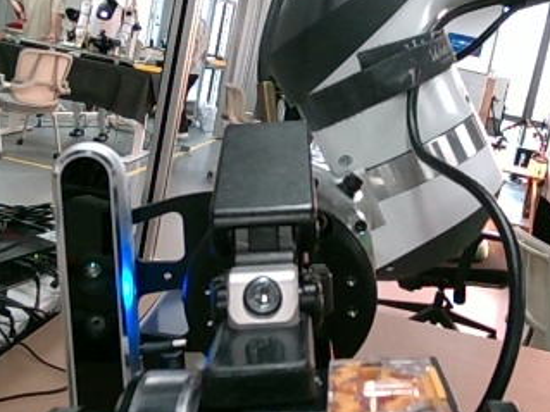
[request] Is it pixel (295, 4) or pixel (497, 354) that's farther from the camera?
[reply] It would be pixel (497, 354).
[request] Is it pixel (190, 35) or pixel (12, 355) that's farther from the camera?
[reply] It would be pixel (190, 35).
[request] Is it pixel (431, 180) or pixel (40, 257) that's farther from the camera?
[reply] It would be pixel (40, 257).
